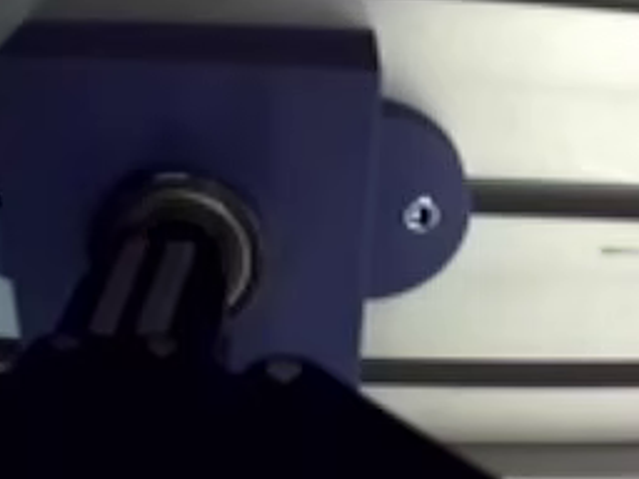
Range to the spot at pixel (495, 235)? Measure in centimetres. 21.8
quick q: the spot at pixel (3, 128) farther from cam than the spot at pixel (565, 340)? nope
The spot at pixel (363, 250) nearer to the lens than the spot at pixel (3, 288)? yep
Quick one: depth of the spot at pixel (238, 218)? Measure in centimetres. 18.0
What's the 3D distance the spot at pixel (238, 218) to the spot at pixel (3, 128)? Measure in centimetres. 4.9
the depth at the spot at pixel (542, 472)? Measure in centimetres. 24.7
